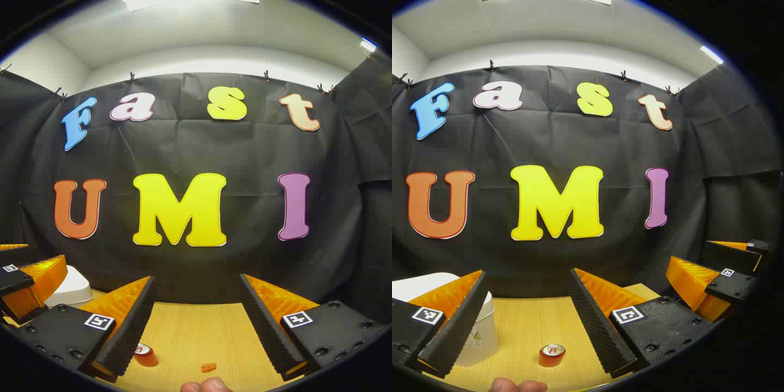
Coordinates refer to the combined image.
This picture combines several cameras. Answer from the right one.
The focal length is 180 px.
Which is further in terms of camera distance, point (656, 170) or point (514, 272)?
point (656, 170)

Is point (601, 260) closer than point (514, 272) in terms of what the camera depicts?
No

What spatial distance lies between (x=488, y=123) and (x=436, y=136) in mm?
248

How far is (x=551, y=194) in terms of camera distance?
2.100 ft

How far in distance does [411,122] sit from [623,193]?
1.08 metres

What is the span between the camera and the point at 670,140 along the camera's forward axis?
34.20 inches

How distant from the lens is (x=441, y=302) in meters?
0.05

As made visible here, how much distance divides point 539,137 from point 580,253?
1.822 feet

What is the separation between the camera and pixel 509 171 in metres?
0.60

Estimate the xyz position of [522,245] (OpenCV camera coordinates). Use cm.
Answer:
(-23.8, 21.4, 59.0)

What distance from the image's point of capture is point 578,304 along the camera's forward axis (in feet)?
0.34

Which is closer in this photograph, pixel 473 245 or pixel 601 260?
pixel 473 245

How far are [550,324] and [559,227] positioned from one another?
437 mm

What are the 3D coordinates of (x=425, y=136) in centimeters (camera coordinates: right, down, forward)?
(-67.8, -32.0, 47.1)

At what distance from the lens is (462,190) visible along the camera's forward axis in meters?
0.53

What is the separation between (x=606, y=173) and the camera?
0.73 metres

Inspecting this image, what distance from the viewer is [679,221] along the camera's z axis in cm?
82.7
